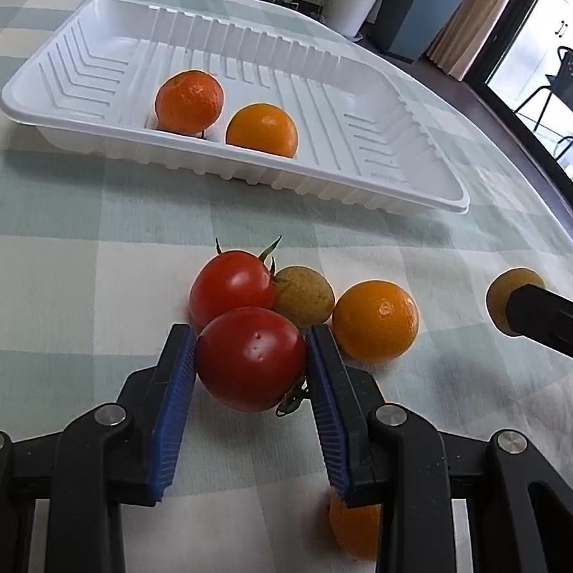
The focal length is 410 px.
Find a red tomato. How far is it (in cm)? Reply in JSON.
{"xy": [249, 351], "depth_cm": 11.0}
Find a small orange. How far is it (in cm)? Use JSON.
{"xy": [190, 103], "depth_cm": 21.8}
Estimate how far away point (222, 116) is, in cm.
26.7
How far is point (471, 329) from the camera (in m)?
0.208
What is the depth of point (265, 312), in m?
0.121
